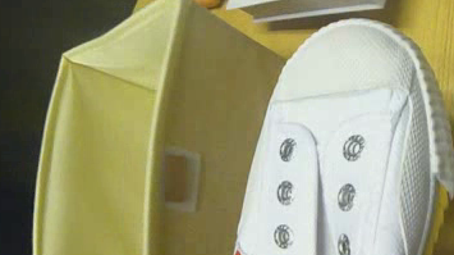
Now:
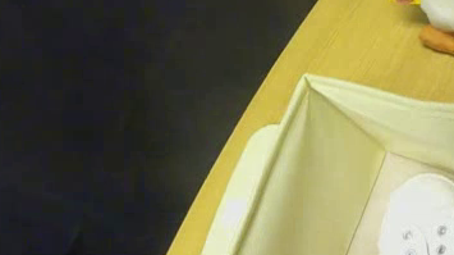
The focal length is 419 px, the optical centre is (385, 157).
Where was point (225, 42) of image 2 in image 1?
hidden
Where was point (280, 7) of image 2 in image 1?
hidden
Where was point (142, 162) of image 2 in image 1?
hidden
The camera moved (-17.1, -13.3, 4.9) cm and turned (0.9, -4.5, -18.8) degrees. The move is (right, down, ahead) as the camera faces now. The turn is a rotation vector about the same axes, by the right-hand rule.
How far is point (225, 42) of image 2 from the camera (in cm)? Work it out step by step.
In image 1: hidden, so can't triangulate
Estimated depth ≈ 81.2 cm
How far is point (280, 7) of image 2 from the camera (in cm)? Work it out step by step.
In image 1: hidden, so can't triangulate
Estimated depth ≈ 88.0 cm
